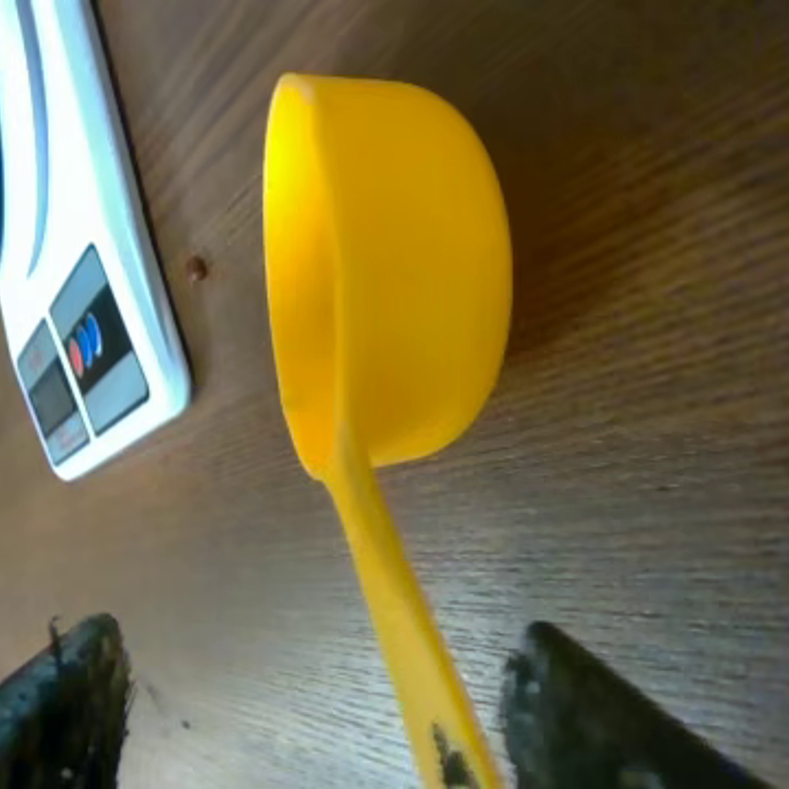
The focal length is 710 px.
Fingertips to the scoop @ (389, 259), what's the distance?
approx 2.1 inches
